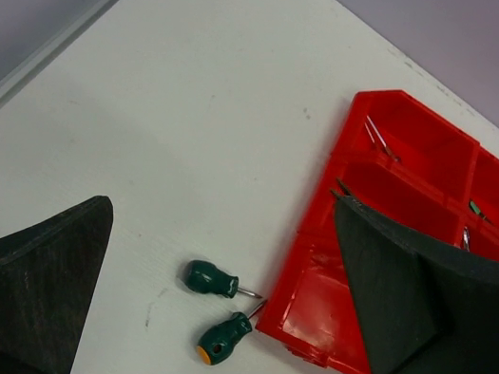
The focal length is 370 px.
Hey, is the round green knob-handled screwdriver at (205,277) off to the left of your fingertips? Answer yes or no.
Yes.
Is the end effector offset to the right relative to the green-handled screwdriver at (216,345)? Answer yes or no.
Yes.
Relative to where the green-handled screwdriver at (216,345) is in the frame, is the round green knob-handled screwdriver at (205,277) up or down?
up
